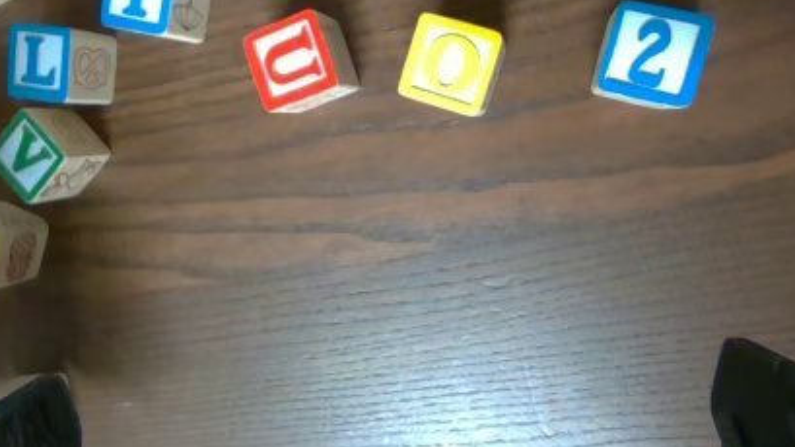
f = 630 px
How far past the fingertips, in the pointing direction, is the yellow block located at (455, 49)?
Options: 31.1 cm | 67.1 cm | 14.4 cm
14.4 cm
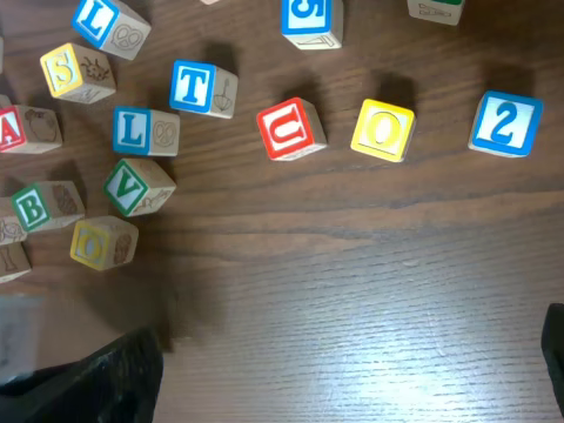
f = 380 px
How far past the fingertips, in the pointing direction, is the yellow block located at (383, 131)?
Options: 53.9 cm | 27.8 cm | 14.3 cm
14.3 cm
